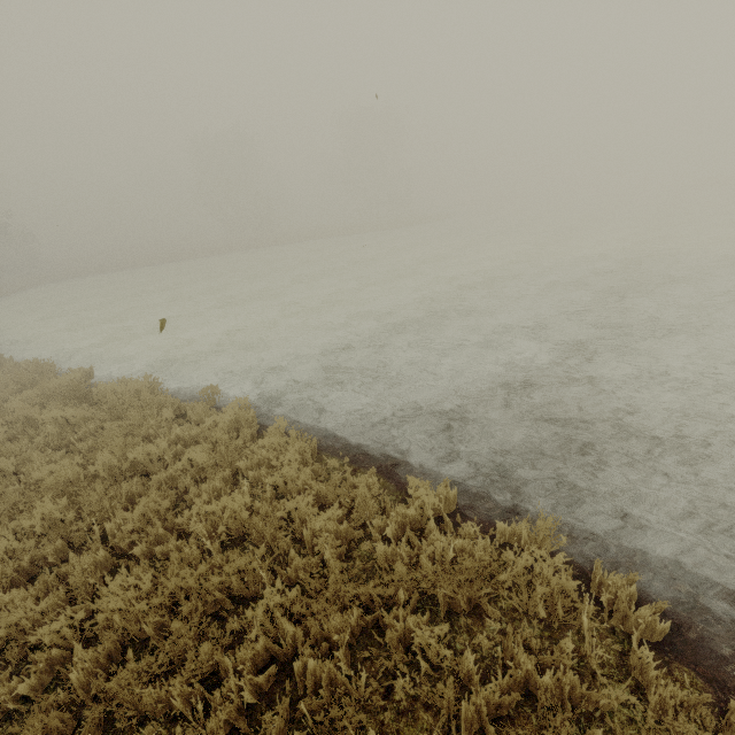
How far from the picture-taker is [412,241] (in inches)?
1350

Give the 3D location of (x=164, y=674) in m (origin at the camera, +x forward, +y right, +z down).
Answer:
(3.36, -1.85, 2.81)

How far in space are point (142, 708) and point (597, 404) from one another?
723 centimetres

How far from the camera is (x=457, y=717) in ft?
9.28

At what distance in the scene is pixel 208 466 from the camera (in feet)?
19.6

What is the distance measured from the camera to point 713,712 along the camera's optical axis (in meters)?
2.69

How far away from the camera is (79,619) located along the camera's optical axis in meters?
3.59

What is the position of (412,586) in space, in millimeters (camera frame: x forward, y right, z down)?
(3676, 454, 2188)

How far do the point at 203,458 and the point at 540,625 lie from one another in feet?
14.9

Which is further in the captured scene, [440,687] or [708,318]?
[708,318]

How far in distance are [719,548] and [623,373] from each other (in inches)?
164

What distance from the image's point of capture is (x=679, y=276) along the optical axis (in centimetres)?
1291

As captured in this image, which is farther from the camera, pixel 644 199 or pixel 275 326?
pixel 644 199

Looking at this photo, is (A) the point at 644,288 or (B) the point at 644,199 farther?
(B) the point at 644,199

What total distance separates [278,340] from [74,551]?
27.0 feet

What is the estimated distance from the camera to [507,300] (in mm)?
12945

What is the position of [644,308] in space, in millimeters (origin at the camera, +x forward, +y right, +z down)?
(10523, 7942, -1694)

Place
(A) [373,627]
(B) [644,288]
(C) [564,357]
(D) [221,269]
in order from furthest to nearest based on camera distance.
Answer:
(D) [221,269], (B) [644,288], (C) [564,357], (A) [373,627]

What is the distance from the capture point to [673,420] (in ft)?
19.4

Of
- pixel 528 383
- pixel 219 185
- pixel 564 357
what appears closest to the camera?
pixel 528 383
